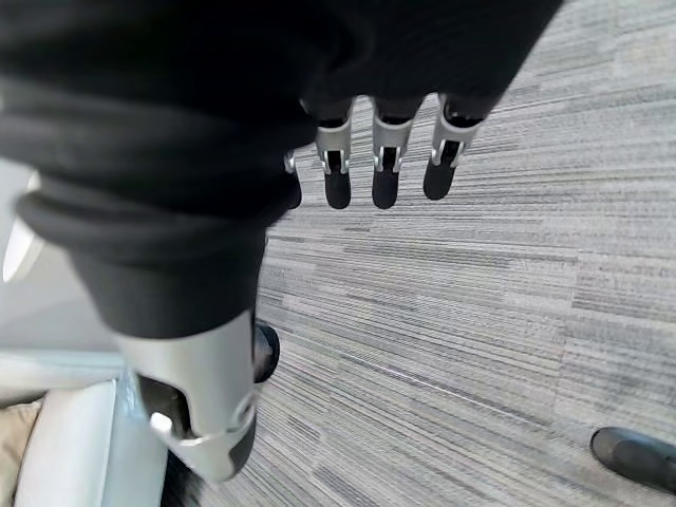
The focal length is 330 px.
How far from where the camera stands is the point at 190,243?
52mm

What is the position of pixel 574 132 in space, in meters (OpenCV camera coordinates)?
(0.435, -0.237, 0.576)

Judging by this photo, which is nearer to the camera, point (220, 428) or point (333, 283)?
point (220, 428)

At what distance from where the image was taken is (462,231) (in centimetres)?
66.8

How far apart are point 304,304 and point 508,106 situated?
639 millimetres

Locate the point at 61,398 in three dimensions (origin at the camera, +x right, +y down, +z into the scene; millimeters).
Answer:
(-664, 329, 836)

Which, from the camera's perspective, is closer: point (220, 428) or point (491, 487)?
point (220, 428)

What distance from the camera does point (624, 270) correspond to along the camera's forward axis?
0.50 meters

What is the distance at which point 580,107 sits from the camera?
0.58 metres

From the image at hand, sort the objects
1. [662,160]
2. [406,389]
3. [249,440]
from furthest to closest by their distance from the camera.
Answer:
[406,389] → [662,160] → [249,440]

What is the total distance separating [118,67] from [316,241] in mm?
886

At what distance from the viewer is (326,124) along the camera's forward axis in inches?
5.08

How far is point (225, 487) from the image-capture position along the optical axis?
36.62 inches

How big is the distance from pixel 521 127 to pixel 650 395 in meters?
0.49

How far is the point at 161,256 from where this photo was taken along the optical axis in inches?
2.06

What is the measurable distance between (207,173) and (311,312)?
83.9 centimetres

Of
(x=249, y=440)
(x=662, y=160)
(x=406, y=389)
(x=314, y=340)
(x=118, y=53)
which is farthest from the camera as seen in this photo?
(x=314, y=340)

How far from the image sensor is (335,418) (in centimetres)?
76.6

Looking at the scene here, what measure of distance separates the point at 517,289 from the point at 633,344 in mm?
169

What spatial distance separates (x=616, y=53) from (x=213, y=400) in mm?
811

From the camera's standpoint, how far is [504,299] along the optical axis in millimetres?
595

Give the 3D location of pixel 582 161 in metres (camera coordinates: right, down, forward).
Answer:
(0.439, -0.183, 0.561)

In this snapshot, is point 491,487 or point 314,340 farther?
point 314,340
